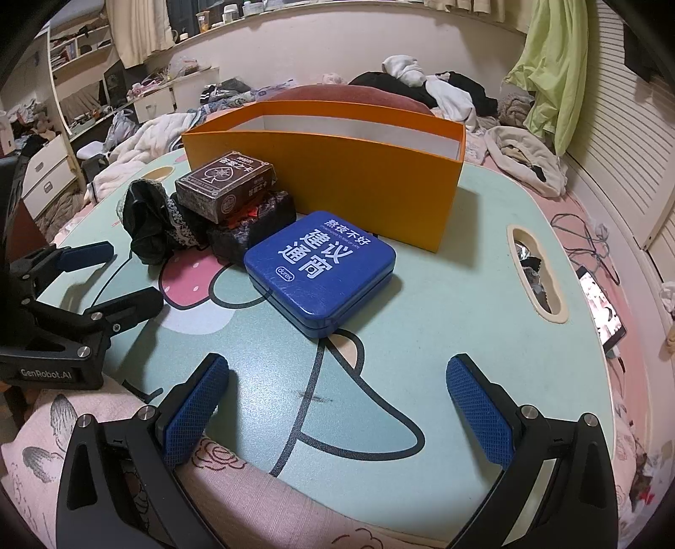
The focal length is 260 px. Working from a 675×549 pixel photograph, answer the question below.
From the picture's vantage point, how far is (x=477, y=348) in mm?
119

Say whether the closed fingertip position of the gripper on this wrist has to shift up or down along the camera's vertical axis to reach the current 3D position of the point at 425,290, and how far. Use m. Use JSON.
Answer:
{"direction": "up", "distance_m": 0.032}

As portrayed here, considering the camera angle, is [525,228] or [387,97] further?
[387,97]

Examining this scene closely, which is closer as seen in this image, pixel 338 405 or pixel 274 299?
pixel 338 405

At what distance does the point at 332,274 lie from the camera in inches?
4.95

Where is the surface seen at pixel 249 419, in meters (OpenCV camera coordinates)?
(-0.038, 0.060, 0.099)

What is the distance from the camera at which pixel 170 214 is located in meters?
0.143

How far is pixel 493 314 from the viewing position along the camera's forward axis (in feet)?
0.434

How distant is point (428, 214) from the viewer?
0.147 m

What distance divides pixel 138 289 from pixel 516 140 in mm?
989

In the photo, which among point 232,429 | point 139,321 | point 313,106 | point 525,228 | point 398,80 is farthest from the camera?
point 398,80

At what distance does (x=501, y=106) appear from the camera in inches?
30.03

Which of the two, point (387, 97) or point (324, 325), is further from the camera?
point (387, 97)

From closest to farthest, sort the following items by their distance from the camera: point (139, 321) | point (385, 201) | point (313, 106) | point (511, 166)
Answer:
point (139, 321) → point (385, 201) → point (313, 106) → point (511, 166)

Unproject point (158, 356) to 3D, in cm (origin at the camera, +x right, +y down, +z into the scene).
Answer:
(-9.9, 4.0, 11.6)

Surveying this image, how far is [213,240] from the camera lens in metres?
0.151

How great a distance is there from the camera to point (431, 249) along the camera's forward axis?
0.541 feet

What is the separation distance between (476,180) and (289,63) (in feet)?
4.690

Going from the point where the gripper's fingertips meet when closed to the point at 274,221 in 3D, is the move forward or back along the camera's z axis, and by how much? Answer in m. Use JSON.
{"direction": "forward", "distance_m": 0.029}

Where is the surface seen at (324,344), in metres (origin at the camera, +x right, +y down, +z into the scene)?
(-0.006, 0.030, 0.124)

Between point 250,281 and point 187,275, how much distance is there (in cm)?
5.3

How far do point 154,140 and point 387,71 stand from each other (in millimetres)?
941

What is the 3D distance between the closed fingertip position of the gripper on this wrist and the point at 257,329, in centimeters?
4.4

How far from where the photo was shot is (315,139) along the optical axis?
0.141 m

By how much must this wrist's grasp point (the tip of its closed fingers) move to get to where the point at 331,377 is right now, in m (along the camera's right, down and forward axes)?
(-0.003, 0.006, -0.017)

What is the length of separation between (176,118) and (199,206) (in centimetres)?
97.4

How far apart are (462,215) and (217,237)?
0.621 ft
